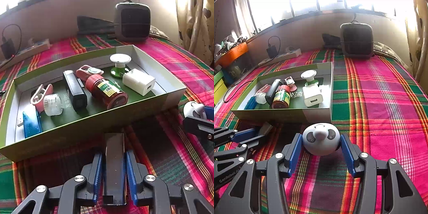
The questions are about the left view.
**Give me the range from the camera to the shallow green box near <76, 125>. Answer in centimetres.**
11

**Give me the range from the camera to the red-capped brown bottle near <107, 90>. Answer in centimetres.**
14

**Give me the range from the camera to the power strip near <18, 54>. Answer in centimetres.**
29

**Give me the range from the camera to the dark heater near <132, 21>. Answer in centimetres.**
28

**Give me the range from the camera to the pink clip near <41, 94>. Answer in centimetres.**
17

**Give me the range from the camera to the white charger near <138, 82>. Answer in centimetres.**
17

